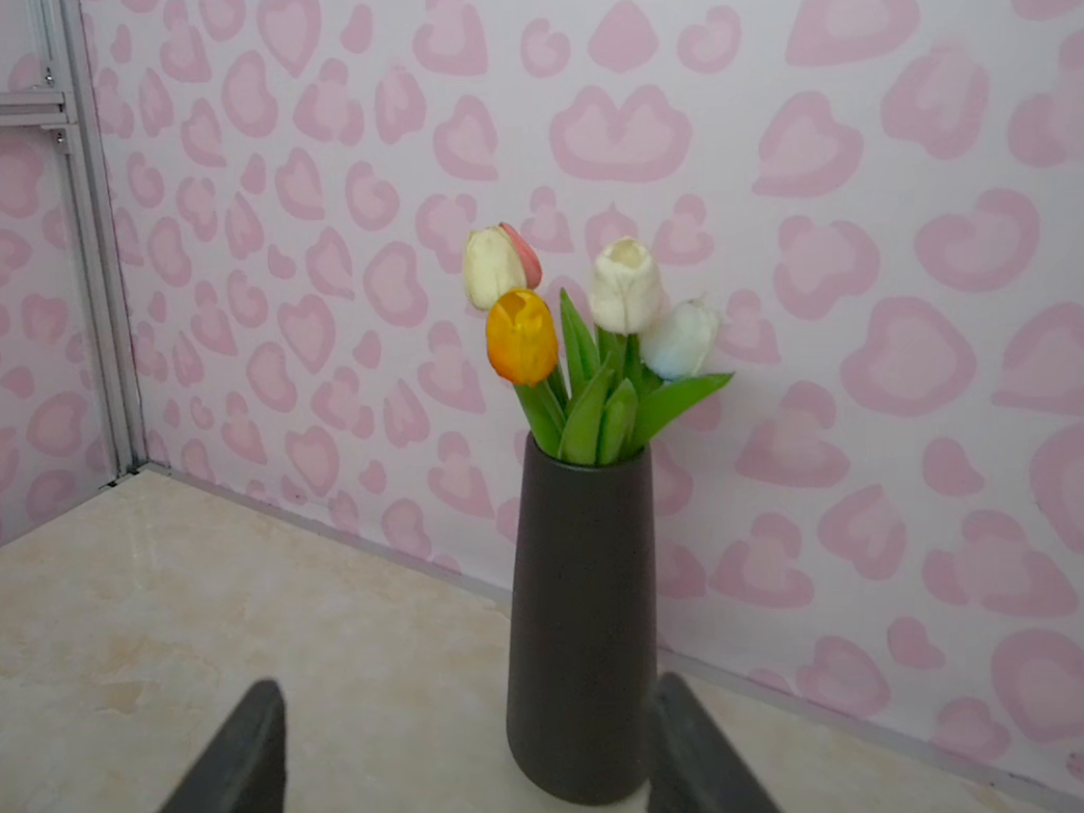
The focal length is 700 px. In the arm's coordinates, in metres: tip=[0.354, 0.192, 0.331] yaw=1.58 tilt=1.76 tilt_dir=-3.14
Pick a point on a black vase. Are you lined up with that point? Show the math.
Black vase: at (581, 619)
Going straight down, the gripper lands: below the image
Offset right in the image ≈ 0.071 m
Offset up in the image ≈ 0.259 m
Image right, in the arm's axes = (cos(yaw), sin(yaw)) = (cos(1.58), sin(1.58)) = (-0.009, 1.000)
Image up, in the arm's axes = (-sin(yaw), cos(yaw)) = (-1.000, -0.009)
Move = offset right · image right + offset up · image up = 0.071 · (-0.009, 1.000) + 0.259 · (-1.000, -0.009) = (-0.260, 0.069) m
Goal = tip + move = (0.354, 0.192) + (-0.260, 0.069) = (0.094, 0.261) m
Distance to move = √((-0.260)² + 0.069²) = 0.269 m
Lined up (within 0.02 m)? 0.269 ≥ 0.02, so no
